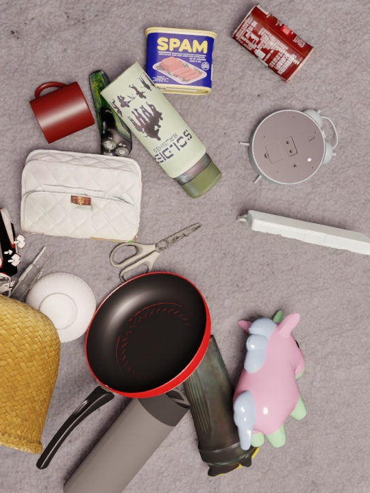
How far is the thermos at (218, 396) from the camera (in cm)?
103.9
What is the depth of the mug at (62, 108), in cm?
101.6
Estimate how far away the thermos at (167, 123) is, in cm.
100.9
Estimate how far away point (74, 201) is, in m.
0.969
